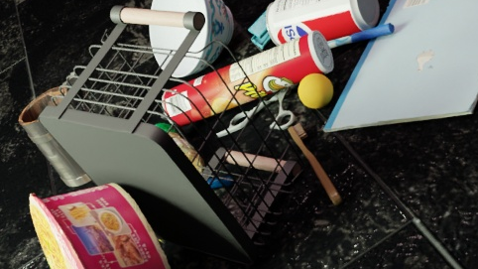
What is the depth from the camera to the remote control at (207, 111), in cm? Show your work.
Edges: (162, 104), (238, 106)
True size parallel to the image plane ≈ 9.8 cm
Size in the image = √((238 - 162)² + (106 - 104)²) = 76 px
Focal length ≈ 910 px
Depth = focal length · true size / size in the image = 910 · 9.8 / 76 = 117.3 cm
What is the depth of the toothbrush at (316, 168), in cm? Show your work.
Edges: (292, 125), (337, 205)
True size parallel to the image plane ≈ 9.6 cm
Size in the image = √((337 - 292)² + (205 - 125)²) = 92 px
Depth = focal length · true size / size in the image = 910 · 9.6 / 92 = 95.0 cm
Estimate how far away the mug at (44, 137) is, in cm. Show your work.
Edges: (49, 88), (74, 188)
True size parallel to the image plane ≈ 13.6 cm
Size in the image = √((74 - 49)² + (188 - 88)²) = 103 px
Depth = focal length · true size / size in the image = 910 · 13.6 / 103 = 120.2 cm
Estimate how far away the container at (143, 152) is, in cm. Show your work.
Edges: (79, 66), (272, 211)
True size parallel to the image plane ≈ 23.6 cm
Size in the image = √((272 - 79)² + (211 - 66)²) = 241 px
Depth = focal length · true size / size in the image = 910 · 23.6 / 241 = 89.1 cm
